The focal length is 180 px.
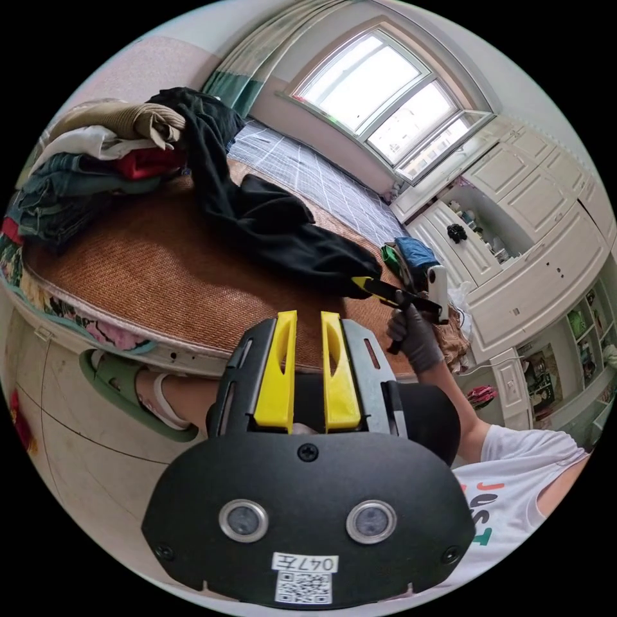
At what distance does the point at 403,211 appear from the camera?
2.110 m

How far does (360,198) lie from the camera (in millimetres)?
1736

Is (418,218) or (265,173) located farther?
(418,218)

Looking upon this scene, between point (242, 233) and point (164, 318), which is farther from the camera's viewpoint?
point (242, 233)

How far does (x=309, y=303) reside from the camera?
17.27 inches

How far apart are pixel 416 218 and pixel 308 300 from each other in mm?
2397

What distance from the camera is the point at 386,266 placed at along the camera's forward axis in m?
0.985

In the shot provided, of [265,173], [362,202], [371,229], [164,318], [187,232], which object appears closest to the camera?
[164,318]

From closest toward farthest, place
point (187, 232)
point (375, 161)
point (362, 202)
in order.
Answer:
point (187, 232) → point (362, 202) → point (375, 161)

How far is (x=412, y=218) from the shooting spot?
1997 mm

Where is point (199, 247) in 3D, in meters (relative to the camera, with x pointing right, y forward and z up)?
(-0.228, 0.317, 0.137)

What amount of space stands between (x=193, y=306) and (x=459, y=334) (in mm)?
1329

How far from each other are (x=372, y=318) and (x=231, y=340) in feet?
1.566

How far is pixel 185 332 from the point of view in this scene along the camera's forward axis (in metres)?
0.249

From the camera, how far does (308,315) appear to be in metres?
0.419

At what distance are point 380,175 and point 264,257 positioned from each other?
293.2 cm

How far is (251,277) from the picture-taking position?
36.6 cm

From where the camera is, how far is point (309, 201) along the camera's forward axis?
0.805 meters

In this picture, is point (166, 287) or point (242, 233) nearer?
point (166, 287)

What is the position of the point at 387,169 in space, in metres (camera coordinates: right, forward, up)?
(1.170, 2.094, 2.187)

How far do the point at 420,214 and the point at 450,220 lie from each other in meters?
0.478

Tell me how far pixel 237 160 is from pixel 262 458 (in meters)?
0.969

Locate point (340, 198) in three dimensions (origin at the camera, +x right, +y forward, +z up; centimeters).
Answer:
(24.0, 124.6, 90.1)
